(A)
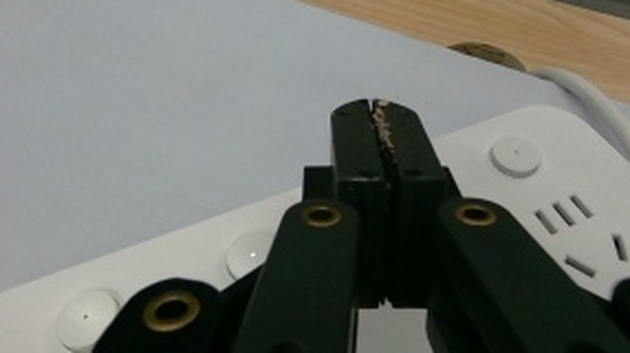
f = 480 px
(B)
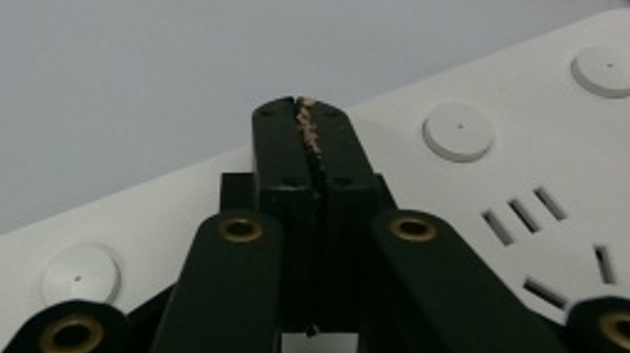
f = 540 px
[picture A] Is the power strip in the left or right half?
left
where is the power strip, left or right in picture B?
right
